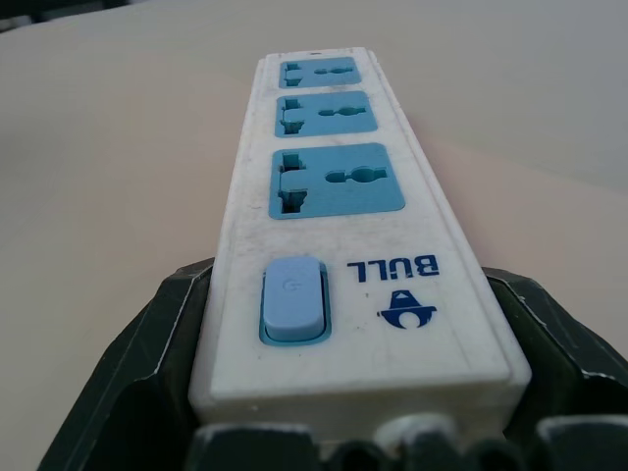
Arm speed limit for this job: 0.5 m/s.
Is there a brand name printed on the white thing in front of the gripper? Yes, the word BULL is printed on it.
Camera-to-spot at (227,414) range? Around 6.2 centimetres.
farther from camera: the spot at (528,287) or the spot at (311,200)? The spot at (311,200).
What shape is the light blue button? The button is a rectangle with rounded corners.
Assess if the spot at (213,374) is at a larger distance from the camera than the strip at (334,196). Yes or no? No.
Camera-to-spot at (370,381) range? Around 6.2 centimetres.
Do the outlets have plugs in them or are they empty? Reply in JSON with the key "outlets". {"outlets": "empty"}
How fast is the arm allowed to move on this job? The arm may move at up to 0.5 m/s.
